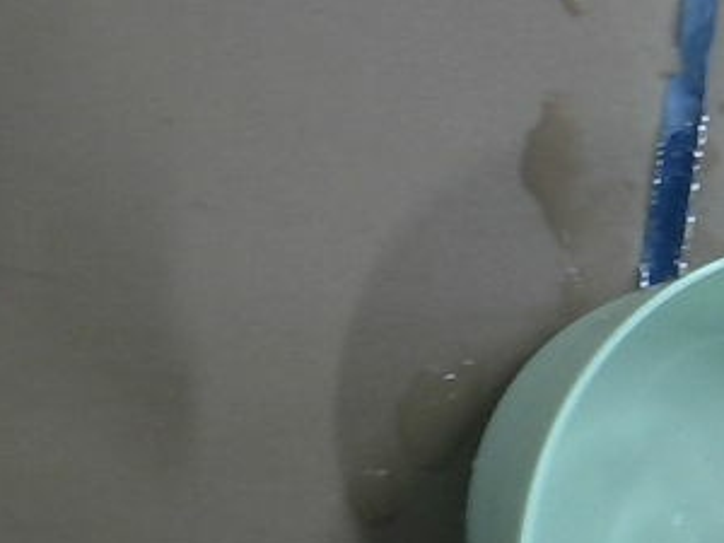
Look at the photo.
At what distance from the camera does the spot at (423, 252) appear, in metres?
0.245 m.
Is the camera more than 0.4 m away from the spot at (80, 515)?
No.
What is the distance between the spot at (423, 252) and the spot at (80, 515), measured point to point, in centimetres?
About 9.0 cm, straight-line.
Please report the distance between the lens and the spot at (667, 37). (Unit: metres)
About 0.264 m from the camera.
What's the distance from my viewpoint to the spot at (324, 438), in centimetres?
It's about 23.8 cm away.
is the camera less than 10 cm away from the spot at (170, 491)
No.
